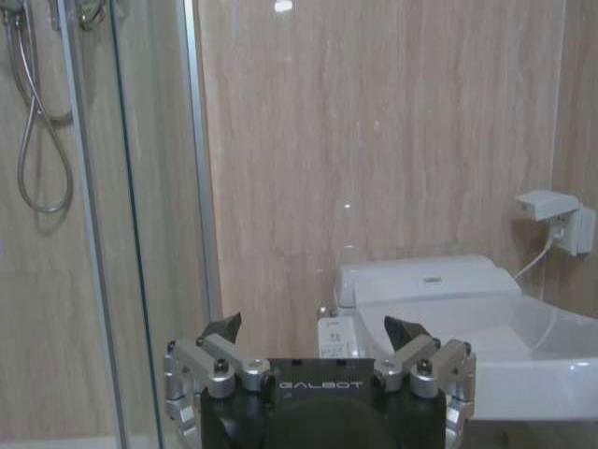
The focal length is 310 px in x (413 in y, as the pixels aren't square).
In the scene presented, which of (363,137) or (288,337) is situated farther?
(288,337)

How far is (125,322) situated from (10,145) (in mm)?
691

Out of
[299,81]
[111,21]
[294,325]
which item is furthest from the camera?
[294,325]

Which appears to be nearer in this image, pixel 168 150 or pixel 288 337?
pixel 168 150

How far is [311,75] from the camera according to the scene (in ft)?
2.922

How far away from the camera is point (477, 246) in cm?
96.9

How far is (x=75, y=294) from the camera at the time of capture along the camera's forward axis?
38.54 inches

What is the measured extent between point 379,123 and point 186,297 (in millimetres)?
694

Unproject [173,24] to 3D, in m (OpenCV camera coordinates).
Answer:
(-0.364, -0.424, 0.827)

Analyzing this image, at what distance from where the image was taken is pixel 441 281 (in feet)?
2.360

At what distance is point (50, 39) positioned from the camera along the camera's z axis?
2.829 ft

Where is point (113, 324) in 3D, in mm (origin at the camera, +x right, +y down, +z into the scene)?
(-383, 144, 597)

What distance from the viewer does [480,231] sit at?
0.962 metres

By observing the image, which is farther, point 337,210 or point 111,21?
point 337,210

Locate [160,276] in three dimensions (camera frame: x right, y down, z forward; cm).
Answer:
(-34.0, 8.5, 70.6)

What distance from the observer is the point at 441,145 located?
921 mm

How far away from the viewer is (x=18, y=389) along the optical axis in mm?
1012

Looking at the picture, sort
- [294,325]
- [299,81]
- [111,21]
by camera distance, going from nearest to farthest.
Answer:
[111,21] → [299,81] → [294,325]

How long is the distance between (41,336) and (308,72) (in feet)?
3.574

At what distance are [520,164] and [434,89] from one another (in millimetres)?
332

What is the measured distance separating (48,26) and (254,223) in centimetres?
72.7

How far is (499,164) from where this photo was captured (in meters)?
0.932

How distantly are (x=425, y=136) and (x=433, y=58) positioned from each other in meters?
0.169
